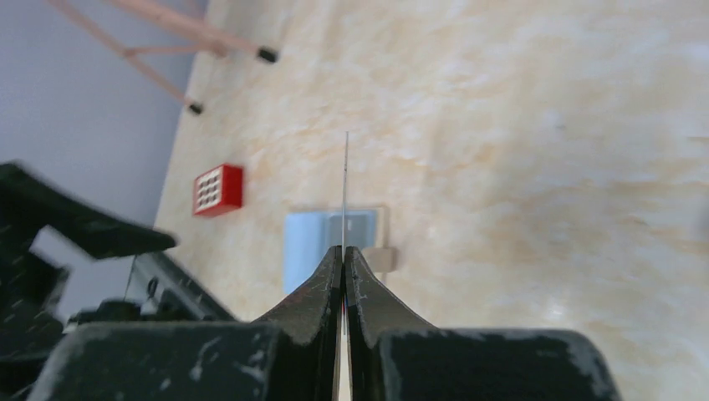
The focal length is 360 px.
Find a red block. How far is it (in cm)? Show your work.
Location: (217, 192)
Opposite edges: (218, 166), (218, 215)
Size in pixels = 215 - 166 = 49 px
Real size ≈ 7.3 cm
Distance = focal length · real size / size in pixels = 360 · 7.3 / 49 = 53.6 cm
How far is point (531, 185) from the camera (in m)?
0.269
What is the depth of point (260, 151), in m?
0.525
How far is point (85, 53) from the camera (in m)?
0.659
